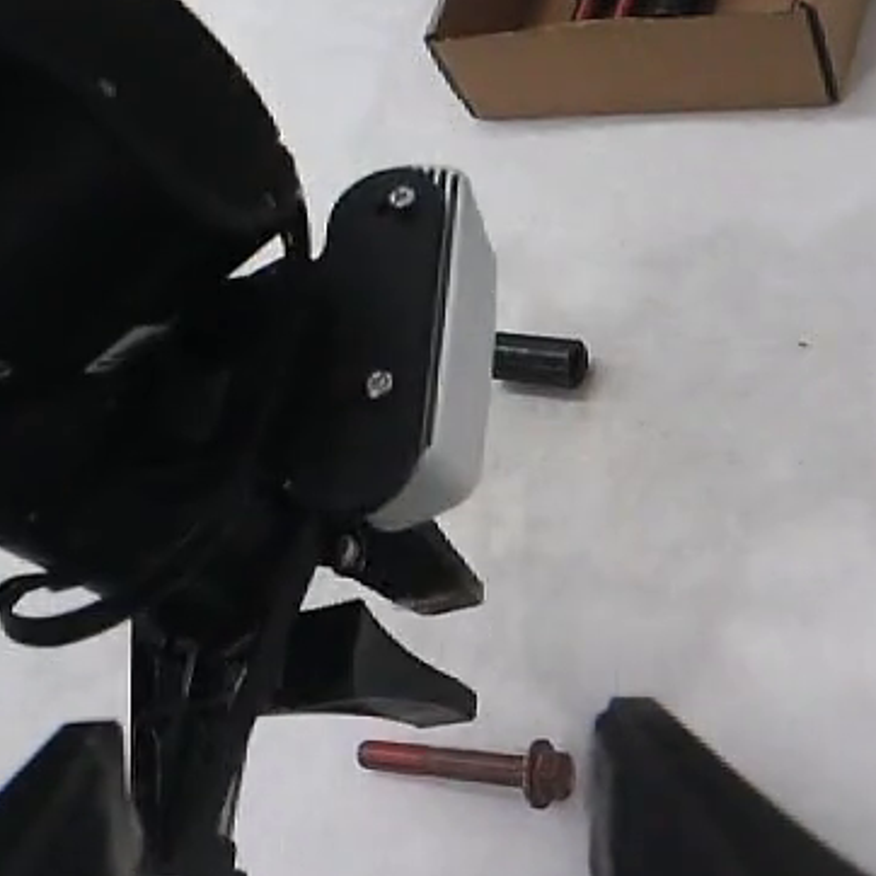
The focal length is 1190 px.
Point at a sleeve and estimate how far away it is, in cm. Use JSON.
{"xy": [540, 359], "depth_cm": 42.0}
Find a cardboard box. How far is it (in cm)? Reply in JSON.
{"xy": [649, 68], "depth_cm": 44.0}
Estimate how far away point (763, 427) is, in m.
0.38
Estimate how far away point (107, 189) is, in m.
0.19
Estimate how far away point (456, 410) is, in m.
0.21
